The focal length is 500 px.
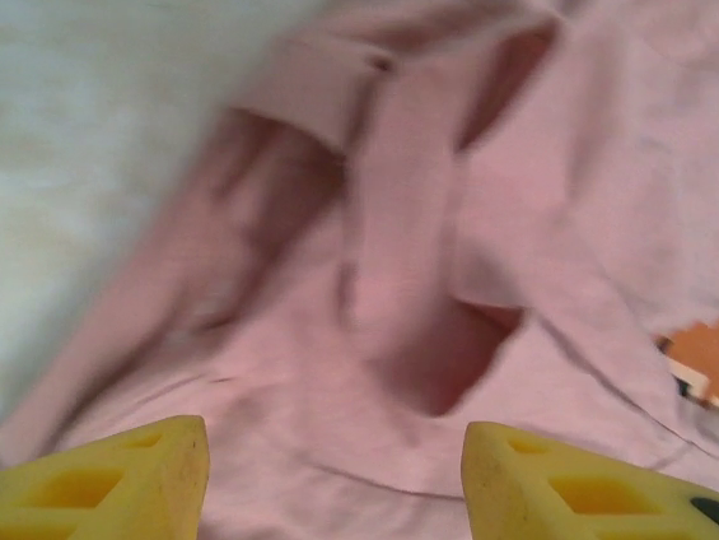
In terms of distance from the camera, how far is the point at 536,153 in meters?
0.21

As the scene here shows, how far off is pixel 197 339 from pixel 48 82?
0.323 ft

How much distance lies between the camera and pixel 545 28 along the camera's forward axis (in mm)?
208

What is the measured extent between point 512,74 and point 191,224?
142 millimetres

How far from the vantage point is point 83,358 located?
0.16m

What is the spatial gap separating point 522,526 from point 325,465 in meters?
0.13

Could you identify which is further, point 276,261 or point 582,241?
point 582,241

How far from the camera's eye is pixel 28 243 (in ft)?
0.52

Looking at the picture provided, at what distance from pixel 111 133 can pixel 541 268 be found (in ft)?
0.57

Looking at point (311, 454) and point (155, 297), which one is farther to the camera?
point (311, 454)

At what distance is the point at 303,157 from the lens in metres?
0.18

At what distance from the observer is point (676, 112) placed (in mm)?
235

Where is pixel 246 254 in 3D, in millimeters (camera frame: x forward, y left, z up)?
(174, 40, 6)

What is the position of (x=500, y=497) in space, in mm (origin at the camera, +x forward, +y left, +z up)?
(77, -21, -34)

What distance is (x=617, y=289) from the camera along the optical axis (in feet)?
0.74

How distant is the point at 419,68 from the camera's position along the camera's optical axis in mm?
187

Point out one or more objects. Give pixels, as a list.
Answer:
- bunched sleeve [317, 93]

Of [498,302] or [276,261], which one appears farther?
[498,302]
